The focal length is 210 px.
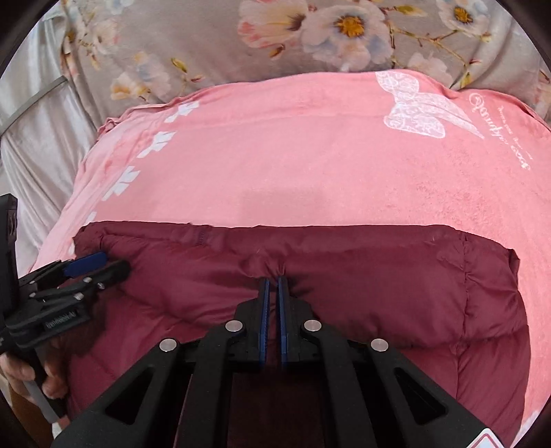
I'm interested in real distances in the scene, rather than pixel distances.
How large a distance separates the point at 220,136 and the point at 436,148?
37.8 centimetres

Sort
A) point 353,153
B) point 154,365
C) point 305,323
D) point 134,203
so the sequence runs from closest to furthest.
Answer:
point 154,365, point 305,323, point 353,153, point 134,203

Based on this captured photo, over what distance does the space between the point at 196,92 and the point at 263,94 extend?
261 mm

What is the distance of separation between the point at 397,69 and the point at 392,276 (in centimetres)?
55.2

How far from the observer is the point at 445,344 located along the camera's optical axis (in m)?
0.08

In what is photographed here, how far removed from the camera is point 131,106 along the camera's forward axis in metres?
0.57

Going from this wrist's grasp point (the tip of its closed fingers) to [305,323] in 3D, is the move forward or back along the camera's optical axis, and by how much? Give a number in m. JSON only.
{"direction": "back", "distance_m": 0.053}

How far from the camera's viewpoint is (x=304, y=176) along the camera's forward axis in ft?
0.79

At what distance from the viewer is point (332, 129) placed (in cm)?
29.8

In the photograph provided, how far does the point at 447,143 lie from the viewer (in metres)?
0.22

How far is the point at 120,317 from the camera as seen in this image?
14.4 cm

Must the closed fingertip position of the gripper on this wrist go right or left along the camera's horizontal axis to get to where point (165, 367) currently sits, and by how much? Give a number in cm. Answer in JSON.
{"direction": "left", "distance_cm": 3.6}

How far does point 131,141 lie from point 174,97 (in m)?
0.22

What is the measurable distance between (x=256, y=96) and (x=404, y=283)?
50.0cm

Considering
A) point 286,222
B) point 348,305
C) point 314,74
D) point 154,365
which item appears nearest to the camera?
point 154,365

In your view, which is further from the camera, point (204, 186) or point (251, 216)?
point (204, 186)

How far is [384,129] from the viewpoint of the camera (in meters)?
0.27

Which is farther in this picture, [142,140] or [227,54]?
[142,140]

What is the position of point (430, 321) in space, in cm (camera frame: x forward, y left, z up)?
(8.4, -8.1, -4.7)

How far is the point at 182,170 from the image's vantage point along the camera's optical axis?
334 millimetres

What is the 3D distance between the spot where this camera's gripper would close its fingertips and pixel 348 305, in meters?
0.04

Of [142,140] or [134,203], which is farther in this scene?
[142,140]

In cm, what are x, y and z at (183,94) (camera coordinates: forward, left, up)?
(54.5, 30.4, 44.7)

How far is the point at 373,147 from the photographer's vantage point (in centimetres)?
24.7

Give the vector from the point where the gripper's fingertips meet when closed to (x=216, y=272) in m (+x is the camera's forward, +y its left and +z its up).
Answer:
(0.007, 0.041, 0.009)

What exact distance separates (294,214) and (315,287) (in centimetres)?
10.6

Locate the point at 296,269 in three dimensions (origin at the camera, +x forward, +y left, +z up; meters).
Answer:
(0.124, -0.011, -0.022)
